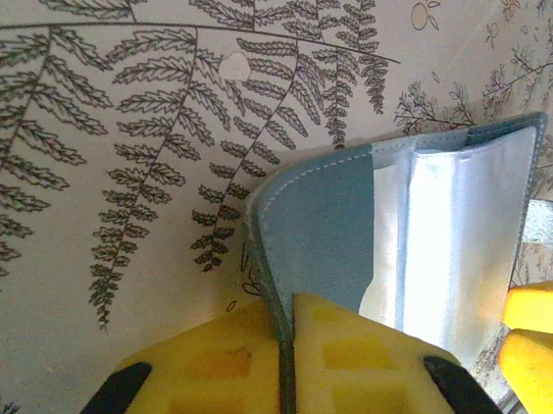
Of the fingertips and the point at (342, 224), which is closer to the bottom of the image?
the fingertips
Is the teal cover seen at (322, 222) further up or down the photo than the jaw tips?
up
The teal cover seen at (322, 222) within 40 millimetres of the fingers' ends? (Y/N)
Y
